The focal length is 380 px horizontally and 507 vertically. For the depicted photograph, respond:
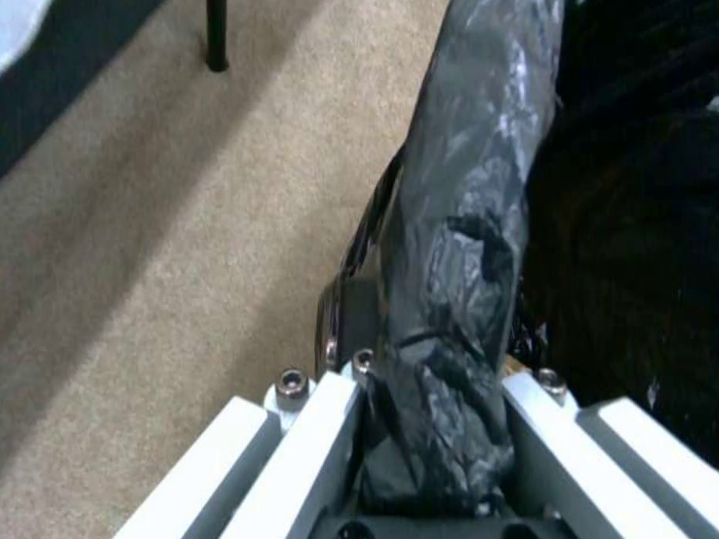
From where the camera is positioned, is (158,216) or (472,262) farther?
(158,216)

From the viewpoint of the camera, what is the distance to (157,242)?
434mm

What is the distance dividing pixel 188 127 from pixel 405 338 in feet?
1.600

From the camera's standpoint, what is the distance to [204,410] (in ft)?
1.348

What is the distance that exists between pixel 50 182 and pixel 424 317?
1.628 ft

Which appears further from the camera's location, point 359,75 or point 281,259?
point 359,75

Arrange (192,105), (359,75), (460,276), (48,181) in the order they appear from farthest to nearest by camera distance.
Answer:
(359,75) → (192,105) → (48,181) → (460,276)

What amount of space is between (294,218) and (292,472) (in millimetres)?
448

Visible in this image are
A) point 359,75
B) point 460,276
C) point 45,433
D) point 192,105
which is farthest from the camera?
point 359,75

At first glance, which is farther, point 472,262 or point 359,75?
point 359,75

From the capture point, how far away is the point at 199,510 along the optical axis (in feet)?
0.201

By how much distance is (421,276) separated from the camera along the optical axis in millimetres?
76

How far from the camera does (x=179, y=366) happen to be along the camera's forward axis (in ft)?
1.354

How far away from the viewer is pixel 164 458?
1.272ft

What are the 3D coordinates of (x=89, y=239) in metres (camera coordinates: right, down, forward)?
(-0.299, -0.025, 0.411)

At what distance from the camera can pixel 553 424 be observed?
0.246 feet

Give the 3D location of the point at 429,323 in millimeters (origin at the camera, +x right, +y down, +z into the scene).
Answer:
(13, 8, 73)

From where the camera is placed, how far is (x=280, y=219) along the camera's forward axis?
0.494 metres

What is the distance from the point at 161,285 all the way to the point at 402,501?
426 millimetres

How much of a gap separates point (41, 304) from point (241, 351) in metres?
0.203

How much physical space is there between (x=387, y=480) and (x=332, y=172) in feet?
1.599

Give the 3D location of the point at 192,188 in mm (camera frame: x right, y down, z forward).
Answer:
(-207, -76, 463)

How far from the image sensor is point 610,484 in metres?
0.063
